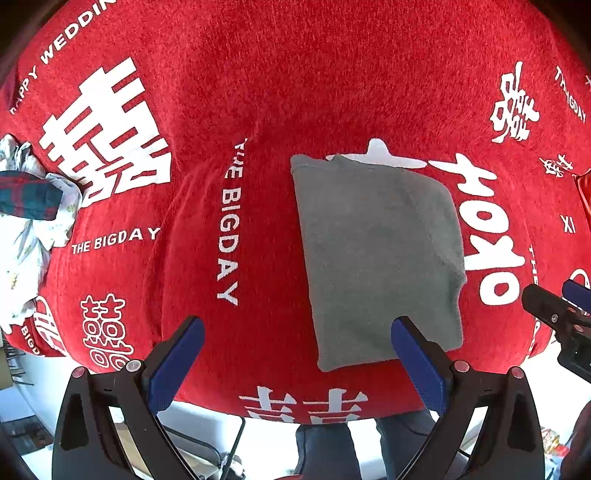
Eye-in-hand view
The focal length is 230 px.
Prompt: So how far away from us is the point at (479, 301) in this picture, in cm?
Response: 27.5

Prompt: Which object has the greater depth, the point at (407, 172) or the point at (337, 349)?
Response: point at (407, 172)

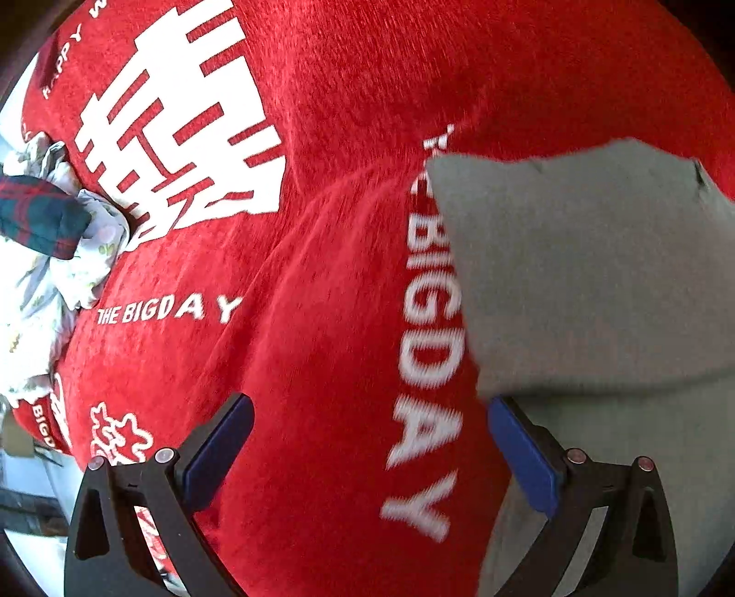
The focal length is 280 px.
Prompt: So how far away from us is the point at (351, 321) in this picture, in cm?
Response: 16.7

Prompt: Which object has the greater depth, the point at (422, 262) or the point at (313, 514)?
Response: point at (422, 262)

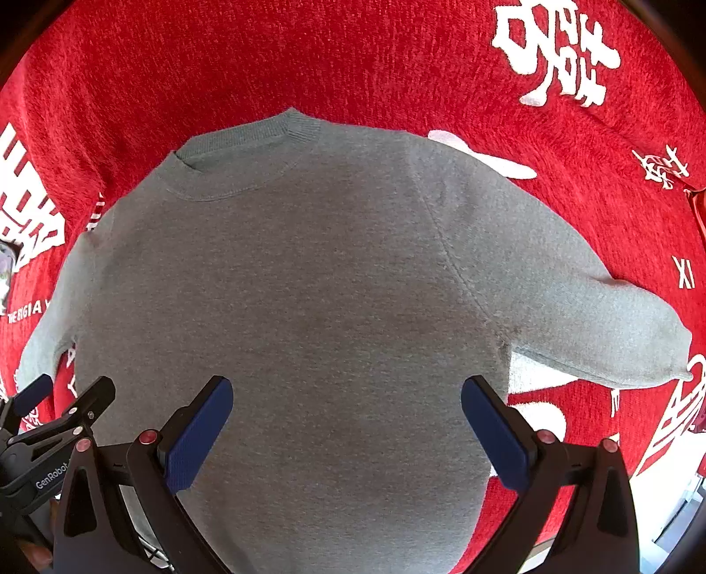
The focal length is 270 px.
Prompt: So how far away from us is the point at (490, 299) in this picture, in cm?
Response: 17.4

